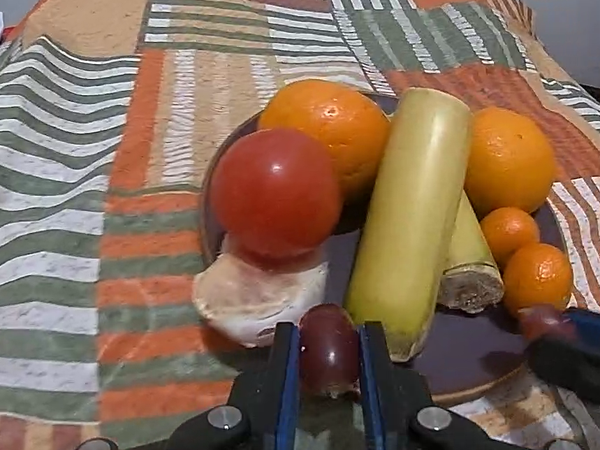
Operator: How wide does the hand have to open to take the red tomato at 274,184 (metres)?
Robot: 0.045m
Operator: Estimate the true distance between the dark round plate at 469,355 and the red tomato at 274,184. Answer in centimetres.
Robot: 11.0cm
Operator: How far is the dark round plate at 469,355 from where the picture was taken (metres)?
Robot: 0.175m
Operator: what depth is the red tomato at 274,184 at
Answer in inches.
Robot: 5.6in
